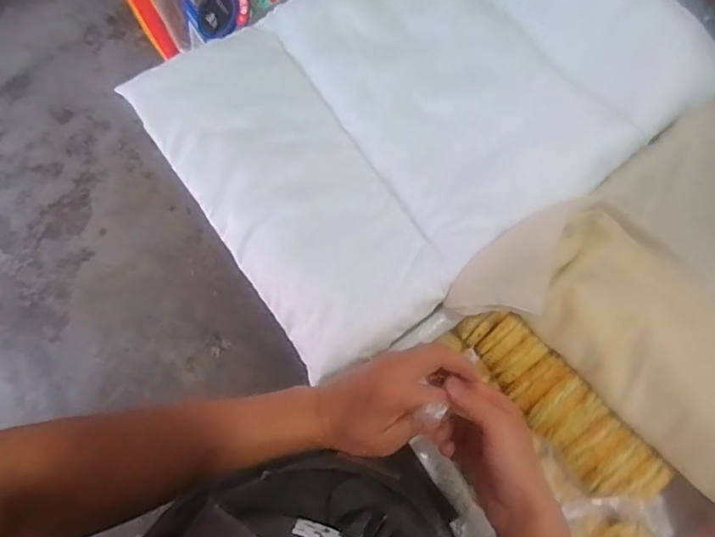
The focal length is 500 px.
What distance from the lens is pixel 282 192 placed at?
644mm

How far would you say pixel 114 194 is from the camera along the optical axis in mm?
1857

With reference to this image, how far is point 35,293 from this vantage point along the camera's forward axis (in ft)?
6.005

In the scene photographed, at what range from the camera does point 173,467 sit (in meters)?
0.457

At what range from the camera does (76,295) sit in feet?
5.889

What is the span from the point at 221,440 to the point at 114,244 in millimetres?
1528

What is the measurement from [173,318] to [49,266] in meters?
0.500

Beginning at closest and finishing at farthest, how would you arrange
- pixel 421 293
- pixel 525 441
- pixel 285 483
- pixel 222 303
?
1. pixel 525 441
2. pixel 285 483
3. pixel 421 293
4. pixel 222 303

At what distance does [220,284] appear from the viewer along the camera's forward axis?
169.8cm

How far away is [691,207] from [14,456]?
770 mm

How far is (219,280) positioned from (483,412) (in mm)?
1375

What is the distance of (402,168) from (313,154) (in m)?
0.118

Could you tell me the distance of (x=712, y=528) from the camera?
580 mm

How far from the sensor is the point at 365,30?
2.224 feet

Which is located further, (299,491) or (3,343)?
(3,343)

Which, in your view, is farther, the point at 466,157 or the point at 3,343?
the point at 3,343

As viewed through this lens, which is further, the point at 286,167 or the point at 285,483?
the point at 286,167

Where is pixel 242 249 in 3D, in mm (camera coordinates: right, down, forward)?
(-141, -26, 658)

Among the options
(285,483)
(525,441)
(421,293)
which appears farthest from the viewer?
(421,293)

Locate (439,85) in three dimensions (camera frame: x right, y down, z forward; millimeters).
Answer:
(109, -243, 641)

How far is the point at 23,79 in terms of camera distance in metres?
2.066

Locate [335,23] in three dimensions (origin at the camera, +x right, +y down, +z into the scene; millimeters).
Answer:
(-29, -343, 686)

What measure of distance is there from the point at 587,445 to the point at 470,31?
1.817 ft
